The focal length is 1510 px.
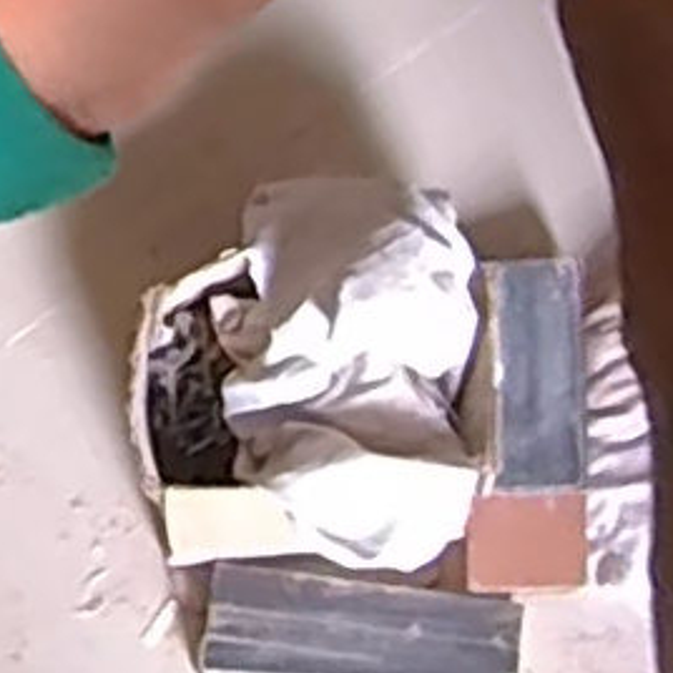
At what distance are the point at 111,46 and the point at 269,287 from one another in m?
0.422

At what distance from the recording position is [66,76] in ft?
0.680

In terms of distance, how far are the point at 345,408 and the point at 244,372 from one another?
0.044 m

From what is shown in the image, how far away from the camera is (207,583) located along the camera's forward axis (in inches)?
25.74

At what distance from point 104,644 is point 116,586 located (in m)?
0.026

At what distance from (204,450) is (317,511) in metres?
0.062

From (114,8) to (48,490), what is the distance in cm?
49.2

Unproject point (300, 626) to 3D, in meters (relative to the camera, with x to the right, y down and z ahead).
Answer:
(-0.015, 0.124, 0.644)

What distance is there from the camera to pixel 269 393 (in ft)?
2.043

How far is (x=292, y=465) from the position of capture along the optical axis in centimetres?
61.6

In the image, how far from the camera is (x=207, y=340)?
2.153ft

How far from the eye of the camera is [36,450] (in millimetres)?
672

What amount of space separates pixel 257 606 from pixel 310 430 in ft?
0.277

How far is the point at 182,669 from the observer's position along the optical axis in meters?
0.653

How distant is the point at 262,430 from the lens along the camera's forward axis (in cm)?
63.2

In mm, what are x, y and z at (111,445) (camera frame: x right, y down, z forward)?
(-102, 49, 677)

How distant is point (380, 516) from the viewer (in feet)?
2.000

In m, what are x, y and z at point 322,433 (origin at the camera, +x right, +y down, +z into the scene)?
(-0.006, 0.040, 0.621)
